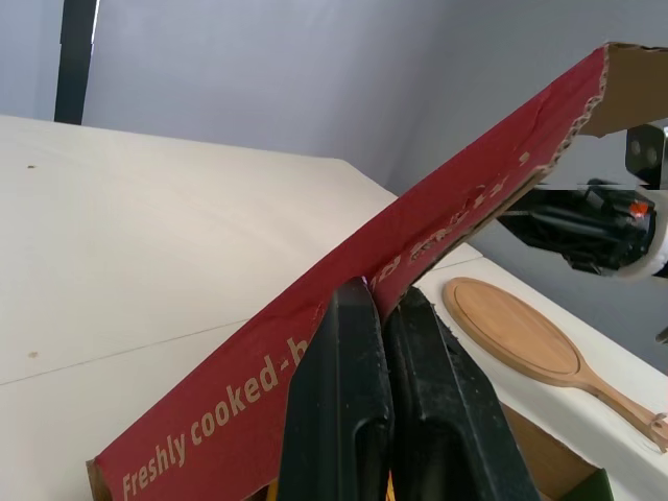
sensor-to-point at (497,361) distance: 0.457 metres.
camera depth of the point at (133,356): 0.266 metres.
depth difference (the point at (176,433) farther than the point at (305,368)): 0.064 metres.
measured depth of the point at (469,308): 0.523 metres.
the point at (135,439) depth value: 0.144 metres.
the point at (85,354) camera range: 0.253 metres.
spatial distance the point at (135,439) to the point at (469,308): 0.449 metres.
